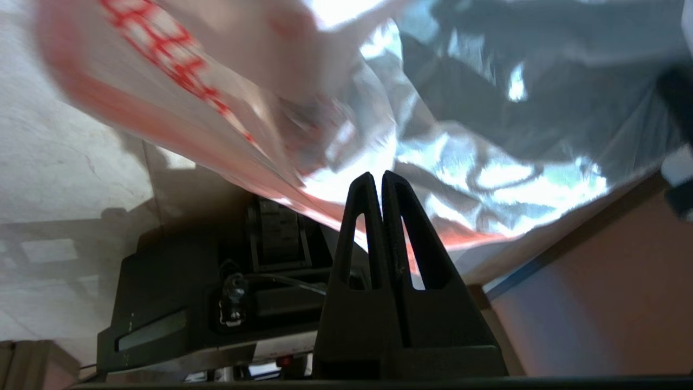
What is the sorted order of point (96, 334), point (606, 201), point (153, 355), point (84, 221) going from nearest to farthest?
point (153, 355)
point (84, 221)
point (96, 334)
point (606, 201)

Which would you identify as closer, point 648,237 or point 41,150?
point 41,150

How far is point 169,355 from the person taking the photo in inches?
15.14

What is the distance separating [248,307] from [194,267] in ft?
0.478

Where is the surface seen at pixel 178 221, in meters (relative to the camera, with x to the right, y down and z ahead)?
(-0.277, 0.034, 0.589)

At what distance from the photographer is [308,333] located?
1.332 feet

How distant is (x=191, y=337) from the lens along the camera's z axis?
38.0cm

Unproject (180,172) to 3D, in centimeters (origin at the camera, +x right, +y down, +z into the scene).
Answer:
(-23.4, -4.2, 50.1)

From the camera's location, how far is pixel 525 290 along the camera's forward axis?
1264 millimetres

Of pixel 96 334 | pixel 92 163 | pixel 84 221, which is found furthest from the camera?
pixel 96 334

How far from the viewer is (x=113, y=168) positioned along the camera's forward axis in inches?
18.51

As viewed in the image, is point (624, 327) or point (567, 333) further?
point (567, 333)

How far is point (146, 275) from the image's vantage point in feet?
1.700

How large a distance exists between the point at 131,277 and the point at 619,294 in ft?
4.009

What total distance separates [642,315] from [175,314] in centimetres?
116.1

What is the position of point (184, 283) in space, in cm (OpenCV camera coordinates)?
(-21.7, 11.2, 47.7)

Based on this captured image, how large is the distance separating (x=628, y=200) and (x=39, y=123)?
4.223ft

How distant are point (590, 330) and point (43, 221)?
1370mm

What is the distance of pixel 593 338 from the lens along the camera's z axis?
3.446 ft

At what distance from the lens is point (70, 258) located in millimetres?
602

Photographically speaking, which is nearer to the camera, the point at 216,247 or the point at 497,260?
the point at 216,247

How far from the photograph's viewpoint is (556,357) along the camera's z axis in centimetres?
114.8

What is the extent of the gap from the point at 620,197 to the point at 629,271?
8.25 inches
